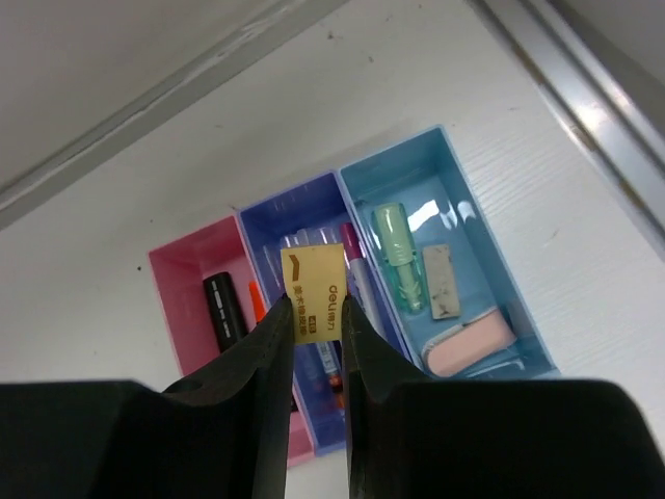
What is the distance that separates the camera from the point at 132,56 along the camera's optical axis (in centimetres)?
36.8

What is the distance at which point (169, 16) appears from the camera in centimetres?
35.0

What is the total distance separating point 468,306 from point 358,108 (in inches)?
7.33

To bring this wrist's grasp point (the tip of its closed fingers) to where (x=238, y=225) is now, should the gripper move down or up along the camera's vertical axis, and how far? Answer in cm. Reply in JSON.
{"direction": "up", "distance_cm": 3.8}

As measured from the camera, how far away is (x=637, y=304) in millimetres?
288

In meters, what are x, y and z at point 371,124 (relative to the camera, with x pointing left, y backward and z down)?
(-0.031, -0.346, -0.108)

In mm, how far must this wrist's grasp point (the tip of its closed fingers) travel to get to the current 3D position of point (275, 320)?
34

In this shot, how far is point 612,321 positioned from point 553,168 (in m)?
0.119

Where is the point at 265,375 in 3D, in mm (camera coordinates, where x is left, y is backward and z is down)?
(13, -80, 24)

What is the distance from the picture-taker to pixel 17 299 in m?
0.394

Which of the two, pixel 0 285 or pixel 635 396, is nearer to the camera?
pixel 635 396

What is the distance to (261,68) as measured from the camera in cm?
37.6

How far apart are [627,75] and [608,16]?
0.050m

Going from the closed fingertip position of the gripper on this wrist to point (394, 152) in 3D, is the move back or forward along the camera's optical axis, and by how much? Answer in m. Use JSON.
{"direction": "forward", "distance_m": 0.124}

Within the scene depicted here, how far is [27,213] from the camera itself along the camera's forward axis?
407mm

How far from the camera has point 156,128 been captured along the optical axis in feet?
1.283

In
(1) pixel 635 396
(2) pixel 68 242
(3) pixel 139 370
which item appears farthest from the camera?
(2) pixel 68 242

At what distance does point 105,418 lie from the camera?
3.2 cm

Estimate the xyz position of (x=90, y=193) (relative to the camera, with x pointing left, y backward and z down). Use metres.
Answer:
(0.236, -0.394, -0.057)

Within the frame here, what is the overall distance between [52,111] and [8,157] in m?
0.074

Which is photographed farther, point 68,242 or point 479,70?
point 68,242

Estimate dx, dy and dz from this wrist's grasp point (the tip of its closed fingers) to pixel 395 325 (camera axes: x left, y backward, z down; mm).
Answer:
(-42, -101, 25)

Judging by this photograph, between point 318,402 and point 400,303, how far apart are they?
0.095 m

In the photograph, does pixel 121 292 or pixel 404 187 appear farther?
pixel 121 292

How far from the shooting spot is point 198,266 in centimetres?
33.8

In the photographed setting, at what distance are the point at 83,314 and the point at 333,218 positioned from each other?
0.818 ft

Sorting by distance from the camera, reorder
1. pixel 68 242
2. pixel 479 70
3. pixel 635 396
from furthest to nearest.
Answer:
pixel 68 242 > pixel 479 70 > pixel 635 396
